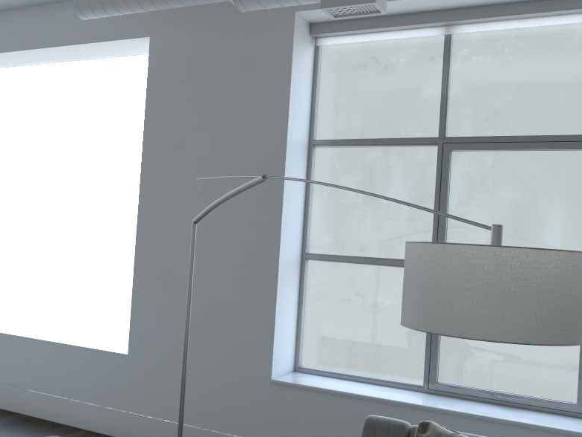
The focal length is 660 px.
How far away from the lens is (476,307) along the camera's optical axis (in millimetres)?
1391

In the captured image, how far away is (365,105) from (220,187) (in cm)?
1309

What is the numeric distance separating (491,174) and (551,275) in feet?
58.0

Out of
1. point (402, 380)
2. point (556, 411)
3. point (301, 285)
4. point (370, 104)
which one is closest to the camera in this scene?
point (556, 411)

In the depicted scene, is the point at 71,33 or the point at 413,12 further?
the point at 71,33

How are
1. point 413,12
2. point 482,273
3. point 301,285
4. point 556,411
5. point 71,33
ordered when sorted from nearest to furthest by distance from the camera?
point 482,273, point 556,411, point 413,12, point 301,285, point 71,33

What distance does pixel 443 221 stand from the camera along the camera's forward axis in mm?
4041

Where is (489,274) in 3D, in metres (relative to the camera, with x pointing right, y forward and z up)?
(0.42, 1.39, -0.12)

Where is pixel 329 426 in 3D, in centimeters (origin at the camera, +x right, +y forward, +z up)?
(23, 394, -125)

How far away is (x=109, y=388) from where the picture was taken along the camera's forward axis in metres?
4.72

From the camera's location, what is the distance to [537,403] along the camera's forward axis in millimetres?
3730

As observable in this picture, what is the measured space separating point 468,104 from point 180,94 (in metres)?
15.2

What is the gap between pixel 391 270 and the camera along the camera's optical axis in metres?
17.1

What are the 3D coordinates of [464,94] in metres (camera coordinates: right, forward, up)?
(4.82, 18.44, 3.46)

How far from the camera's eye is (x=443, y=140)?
13.4 ft

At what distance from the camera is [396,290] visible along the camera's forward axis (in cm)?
1689

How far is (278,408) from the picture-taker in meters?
4.10

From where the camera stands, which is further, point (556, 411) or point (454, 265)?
point (556, 411)

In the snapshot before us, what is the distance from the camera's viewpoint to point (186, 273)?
14.7 ft

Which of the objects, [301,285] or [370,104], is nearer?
[301,285]

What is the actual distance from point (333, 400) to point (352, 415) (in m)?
0.14

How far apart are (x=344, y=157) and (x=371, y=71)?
8.21 feet

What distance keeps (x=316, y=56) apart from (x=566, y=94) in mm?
16577
